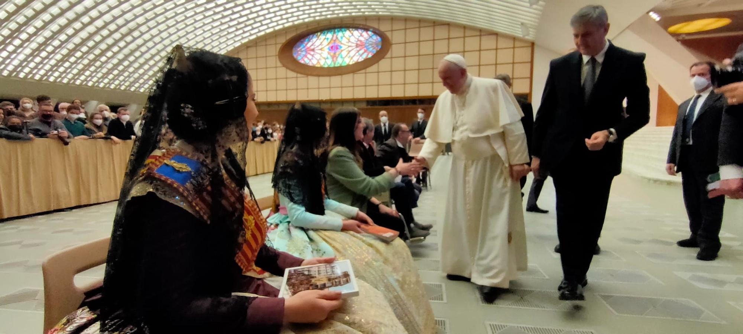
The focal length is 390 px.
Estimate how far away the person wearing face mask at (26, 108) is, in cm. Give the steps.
Edge pixels: (27, 97), (27, 120)
Physical size ≈ 35.6 cm
Apparent size = 120 - 97 = 23 px
Depth = focal length × physical size / apparent size = 390 × 35.6 / 23 = 603.7 cm
